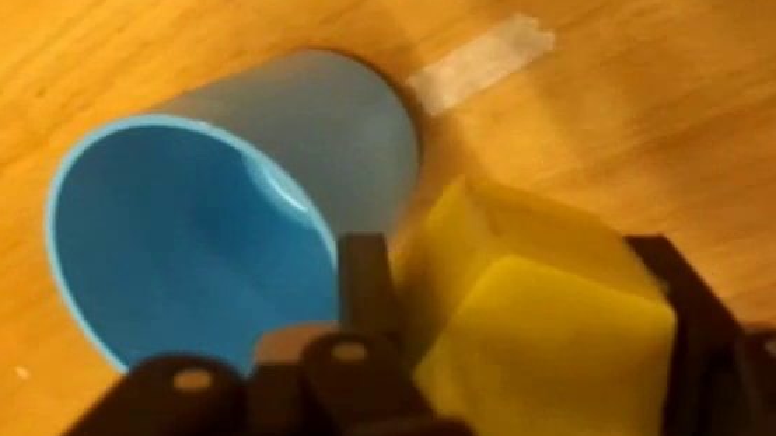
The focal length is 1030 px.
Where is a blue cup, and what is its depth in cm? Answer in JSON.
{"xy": [209, 192], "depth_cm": 29.2}
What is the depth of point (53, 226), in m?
0.24
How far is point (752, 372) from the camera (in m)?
0.12
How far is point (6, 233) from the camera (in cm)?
37.5
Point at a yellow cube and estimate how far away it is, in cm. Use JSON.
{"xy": [538, 314], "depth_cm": 14.1}
